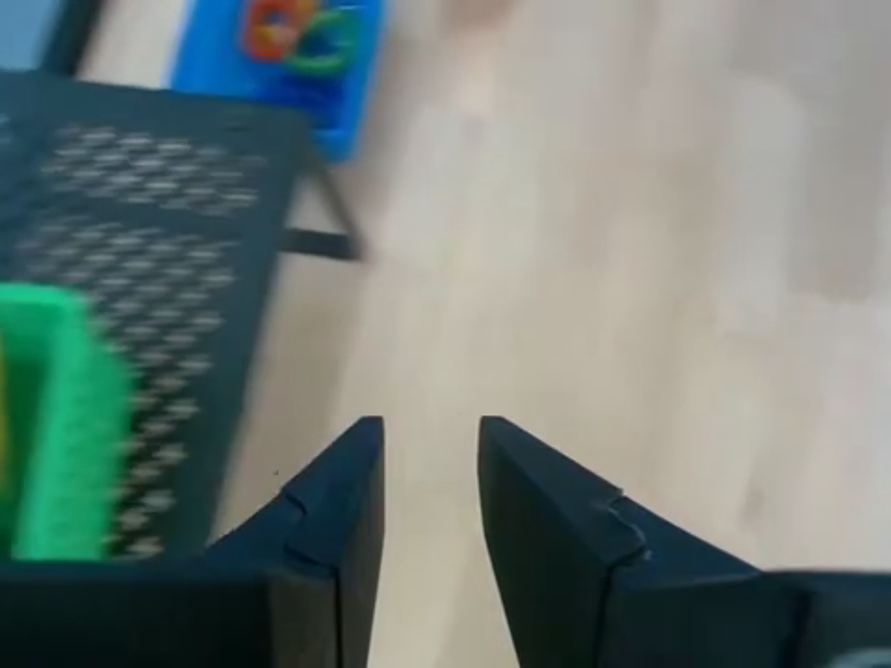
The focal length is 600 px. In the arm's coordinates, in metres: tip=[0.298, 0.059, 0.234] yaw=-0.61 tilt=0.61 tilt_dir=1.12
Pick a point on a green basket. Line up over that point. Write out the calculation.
Green basket: at (47, 522)
Where the gripper would land: (441, 477)
Offset right in the picture ≈ -0.102 m
Offset up in the picture ≈ -0.016 m
Picture right, in the arm's axes = (cos(yaw), sin(yaw)) = (cos(-0.61), sin(-0.61)) = (0.820, -0.573)
Picture up, in the arm's axes = (-sin(yaw), cos(yaw)) = (0.573, 0.820)
Move = offset right * picture right + offset up * picture up = -0.102 * (0.820, -0.573) + (-0.016) * (0.573, 0.820) = (-0.093, 0.045) m
New position = tip + move = (0.298, 0.059) + (-0.093, 0.045) = (0.205, 0.104) m
Length of the move = sqrt((-0.093)^2 + 0.045^2) = 0.103 m
Lined up already (within 0.02 m)? 0.103 >= 0.02, so no
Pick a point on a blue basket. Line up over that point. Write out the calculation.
Blue basket: at (216, 71)
Where the gripper would land: (441, 477)
Offset right in the picture ≈ -0.131 m
Offset up in the picture ≈ 0.247 m
Picture right, in the arm's axes = (cos(yaw), sin(yaw)) = (cos(-0.61), sin(-0.61)) = (0.820, -0.573)
Picture up, in the arm's axes = (-sin(yaw), cos(yaw)) = (0.573, 0.820)
Move = offset right * picture right + offset up * picture up = -0.131 * (0.820, -0.573) + 0.247 * (0.573, 0.820) = (0.034, 0.278) m
New position = tip + move = (0.298, 0.059) + (0.034, 0.278) = (0.332, 0.337) m
Length of the move = sqrt(0.034^2 + 0.278^2) = 0.280 m
Lined up already (within 0.02 m)? 0.280 >= 0.02, so no
